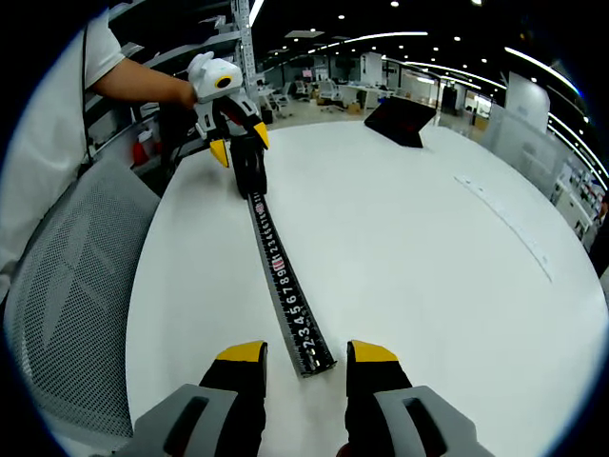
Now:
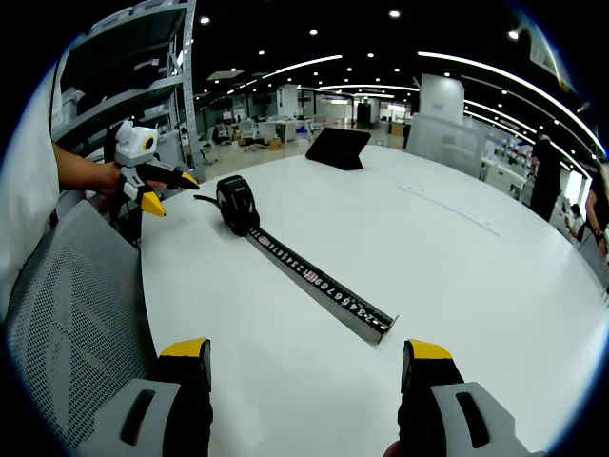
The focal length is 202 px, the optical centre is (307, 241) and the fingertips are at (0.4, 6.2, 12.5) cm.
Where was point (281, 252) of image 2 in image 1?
[266, 225]
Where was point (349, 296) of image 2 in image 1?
[302, 305]
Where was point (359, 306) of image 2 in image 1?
[306, 322]
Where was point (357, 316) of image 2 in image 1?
[294, 336]
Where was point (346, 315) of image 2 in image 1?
[286, 330]
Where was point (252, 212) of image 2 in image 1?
[259, 173]
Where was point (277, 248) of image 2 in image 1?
[266, 219]
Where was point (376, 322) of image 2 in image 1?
[314, 353]
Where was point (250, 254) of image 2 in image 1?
[242, 220]
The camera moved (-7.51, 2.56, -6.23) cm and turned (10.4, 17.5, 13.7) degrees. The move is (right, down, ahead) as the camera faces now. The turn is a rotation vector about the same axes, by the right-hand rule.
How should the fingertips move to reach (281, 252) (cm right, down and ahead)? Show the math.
Match in image 1: (266, 225)
Lens distortion: small
Corrected for the turn = (266, 225) rotated by (-10.4, -17.5, -13.7) degrees = (197, 282)
Disparity in x = 197 - 281 = -84 px
Pixels from centre = 197 - 307 = -110 px
Depth = (focal length × move right - pixels from centre × move ahead) / disparity = (202 × (-7.51) - (-110) × (-6.23)) / (-84) = (-1517.02 - 685.3) / (-84) = -2202.32 / (-84) = 26.2 cm
Right of the camera = (x - centre x) × depth / focal length = (281 - 307) × 26.2 / 202 = -3.4 cm
Down from the camera = (y - centre y) × depth / focal length = (252 - 241) × 26.2 / 202 = 1.4 cm
From the fingertips = (right, down, depth) - fingertips = (-3.4, 1.4, 26.2) - (0.4, 6.2, 12.5) = (-3.8, -4.8, 13.7) cm
Between the fingers? no
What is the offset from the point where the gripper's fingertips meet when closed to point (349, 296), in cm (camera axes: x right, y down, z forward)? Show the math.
Match in image 1: (302, 305)
Lens distortion: small
Corrected for the turn = (302, 305) rotated by (-10.4, -17.5, -13.7) degrees = (258, 360)
Disparity in x = 258 - 349 = -91 px
Pixels from centre = 258 - 307 = -49 px
Depth = (focal length × move right - pixels from centre × move ahead) / disparity = (202 × (-7.51) - (-49) × (-6.23)) / (-91) = (-1517.02 - 305.27) / (-91) = -1822.29 / (-91) = 20.0 cm
Right of the camera ≈ 4.3 cm
Down from the camera ≈ 5.7 cm
From the fingertips = (right, down, depth) - fingertips = (4.3, 5.7, 20.0) - (0.4, 6.2, 12.5) = (3.9, -0.5, 7.5) cm
Between the fingers? no
